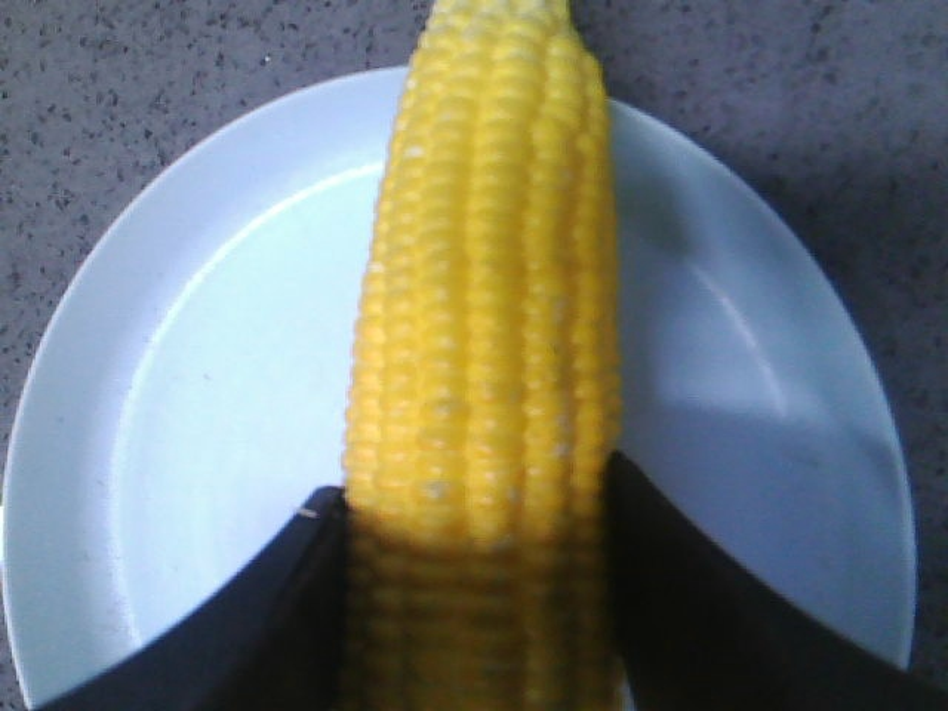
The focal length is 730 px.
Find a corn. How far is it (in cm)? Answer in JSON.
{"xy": [482, 418], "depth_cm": 10.4}
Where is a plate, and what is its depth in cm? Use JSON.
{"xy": [179, 418], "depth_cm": 17.7}
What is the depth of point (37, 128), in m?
0.205
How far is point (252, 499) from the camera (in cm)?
16.9
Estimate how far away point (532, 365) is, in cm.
10.7
